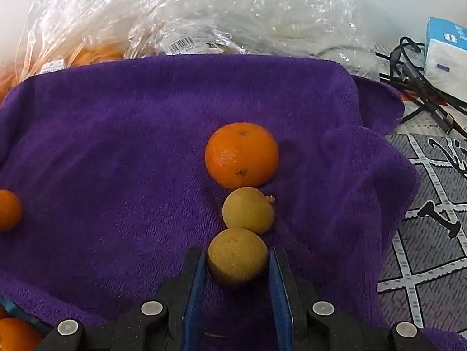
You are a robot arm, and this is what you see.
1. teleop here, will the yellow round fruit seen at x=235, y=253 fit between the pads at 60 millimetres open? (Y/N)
Y
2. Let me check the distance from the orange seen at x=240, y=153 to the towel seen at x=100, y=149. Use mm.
119
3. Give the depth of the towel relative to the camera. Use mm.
194
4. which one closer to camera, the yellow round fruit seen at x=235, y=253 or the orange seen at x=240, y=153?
yellow round fruit
